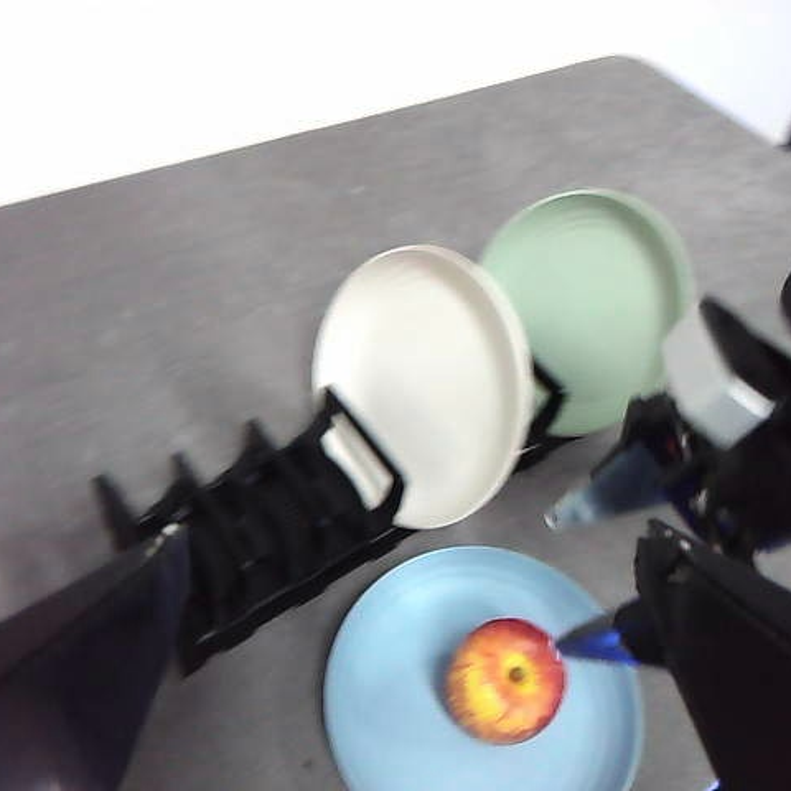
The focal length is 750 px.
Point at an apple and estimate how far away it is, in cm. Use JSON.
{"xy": [503, 679], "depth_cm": 45.4}
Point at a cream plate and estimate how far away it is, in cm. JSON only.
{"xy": [421, 379], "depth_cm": 56.8}
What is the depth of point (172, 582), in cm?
12.1
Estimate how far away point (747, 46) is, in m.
1.416
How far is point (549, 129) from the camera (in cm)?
103.8
